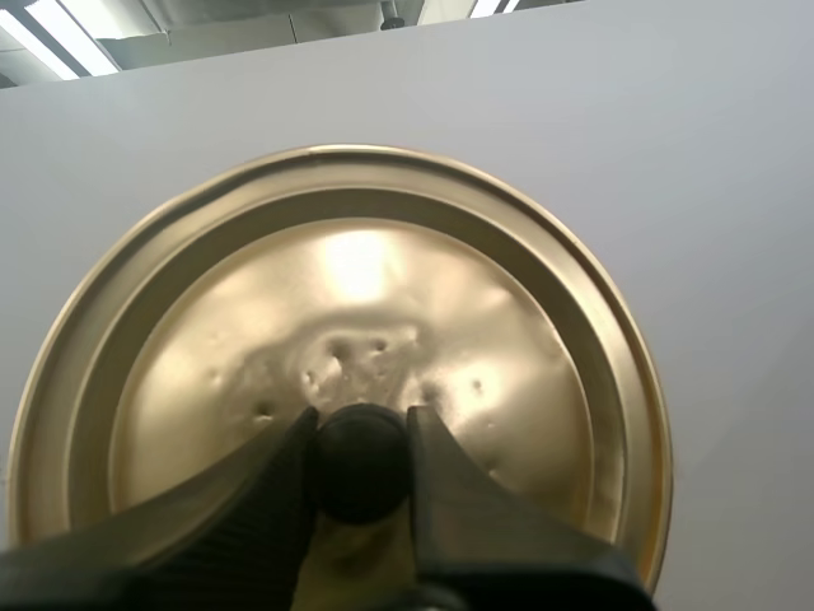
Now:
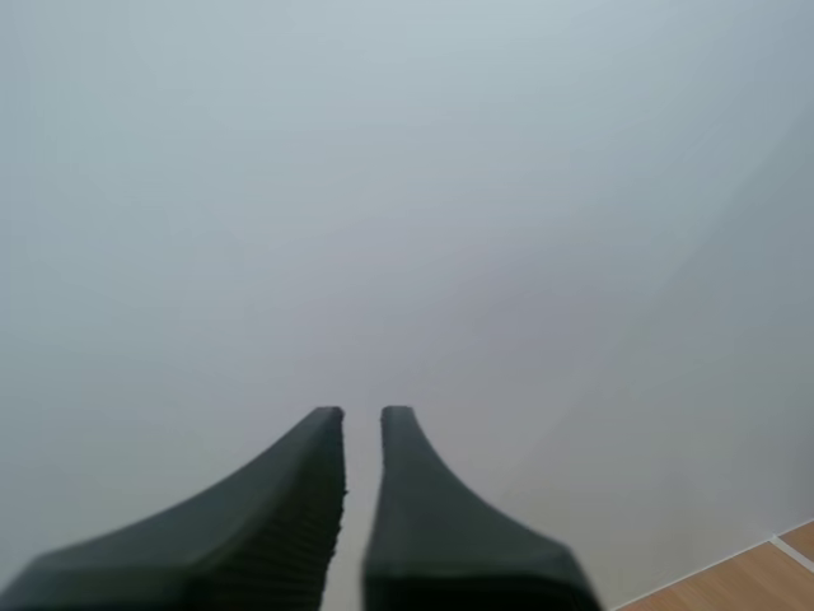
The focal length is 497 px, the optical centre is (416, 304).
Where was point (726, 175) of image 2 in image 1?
[758, 351]
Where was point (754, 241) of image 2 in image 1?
[794, 411]
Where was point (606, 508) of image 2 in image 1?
out of view
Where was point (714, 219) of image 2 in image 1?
[750, 392]
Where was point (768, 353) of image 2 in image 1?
out of view
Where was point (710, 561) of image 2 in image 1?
out of view
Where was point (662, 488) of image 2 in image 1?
out of view
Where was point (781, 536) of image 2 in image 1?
out of view
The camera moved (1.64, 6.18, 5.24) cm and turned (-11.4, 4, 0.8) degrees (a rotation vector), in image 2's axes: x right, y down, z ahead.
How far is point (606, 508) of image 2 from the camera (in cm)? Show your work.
In image 1: out of view, so can't triangulate
Depth ≈ 50.5 cm
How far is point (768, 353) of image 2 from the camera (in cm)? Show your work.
In image 1: out of view, so can't triangulate
Depth ≈ 50.7 cm
